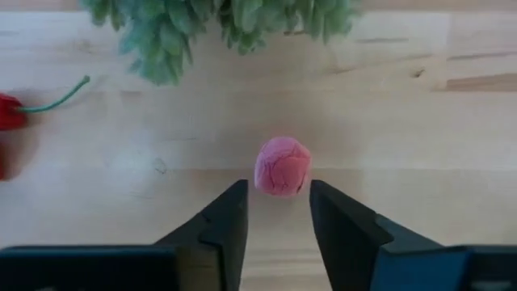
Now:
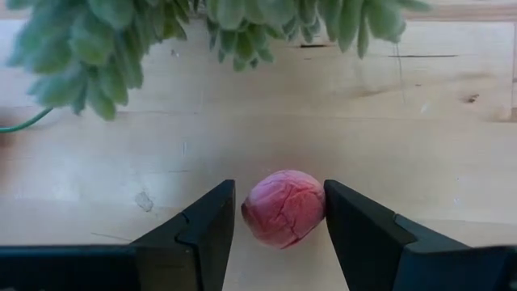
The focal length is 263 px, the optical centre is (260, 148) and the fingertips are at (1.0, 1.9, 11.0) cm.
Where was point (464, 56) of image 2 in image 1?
[411, 39]
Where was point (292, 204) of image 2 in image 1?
[288, 169]
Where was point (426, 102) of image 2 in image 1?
[382, 77]
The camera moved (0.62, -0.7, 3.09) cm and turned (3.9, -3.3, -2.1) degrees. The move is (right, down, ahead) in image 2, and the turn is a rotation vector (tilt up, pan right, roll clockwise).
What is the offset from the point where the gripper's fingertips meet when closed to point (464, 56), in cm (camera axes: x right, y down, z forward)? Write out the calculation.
Same point in image 1: (411, 39)
Lens distortion: small
Corrected for the turn = (411, 39) rotated by (-3.9, 3.3, 2.1) degrees = (431, 62)
Shift in x = 431 - 464 = -33 px
Pixels from centre = 431 - 260 = 171 px
Depth = (focal length · move right - pixels from centre · move ahead) / shift = (263 · 0.62 - 171 · 3.09) / (-33) = (163.06 - 528.39) / (-33) = -365.33 / (-33) = 11.1 cm
Right of the camera = (x - centre x) · depth / focal length = (464 - 260) · 11.1 / 263 = 8.6 cm
Down from the camera = (y - centre y) · depth / focal length = (56 - 148) · 11.1 / 263 = -3.9 cm
Offset = (right, down, depth) - fingertips = (8.6, -3.9, 11.1) - (1.0, 1.9, 11.0) = (7.6, -5.8, 0.1) cm
Between the fingers? no
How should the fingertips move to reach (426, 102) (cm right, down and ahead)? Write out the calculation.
Same point in image 1: (382, 77)
Lens distortion: small
Corrected for the turn = (382, 77) rotated by (-3.9, 3.3, 2.1) degrees = (401, 99)
Shift in x = 401 - 426 = -25 px
Pixels from centre = 401 - 260 = 141 px
Depth = (focal length · move right - pixels from centre · move ahead) / shift = (263 · 0.62 - 141 · 3.09) / (-25) = (163.06 - 435.69) / (-25) = -272.63 / (-25) = 10.9 cm
Right of the camera = (x - centre x) · depth / focal length = (426 - 260) · 10.9 / 263 = 6.9 cm
Down from the camera = (y - centre y) · depth / focal length = (102 - 148) · 10.9 / 263 = -1.9 cm
Offset = (right, down, depth) - fingertips = (6.9, -1.9, 10.9) - (1.0, 1.9, 11.0) = (5.9, -3.8, -0.1) cm
Between the fingers? no
